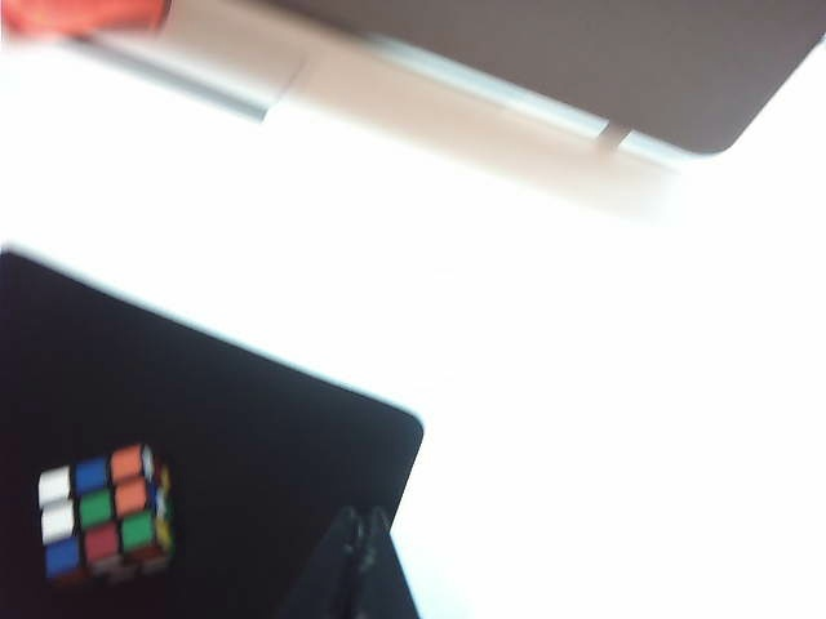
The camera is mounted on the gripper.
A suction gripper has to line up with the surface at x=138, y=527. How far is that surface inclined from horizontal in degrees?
approximately 2°
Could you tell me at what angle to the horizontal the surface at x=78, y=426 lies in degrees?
approximately 1°
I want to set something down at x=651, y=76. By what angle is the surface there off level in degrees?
approximately 88°
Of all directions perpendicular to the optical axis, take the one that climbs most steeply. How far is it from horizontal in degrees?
approximately 28°
